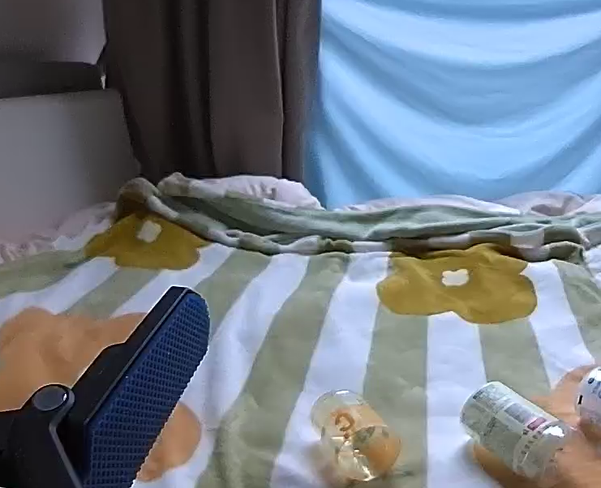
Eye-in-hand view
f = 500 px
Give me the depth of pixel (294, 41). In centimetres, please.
114.2 centimetres
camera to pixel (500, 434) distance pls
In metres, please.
0.392 metres
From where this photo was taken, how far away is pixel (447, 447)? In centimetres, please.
44.5 centimetres
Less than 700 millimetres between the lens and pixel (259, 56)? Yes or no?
No
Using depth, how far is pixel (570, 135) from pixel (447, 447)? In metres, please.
1.073 metres
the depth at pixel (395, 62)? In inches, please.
48.9 inches
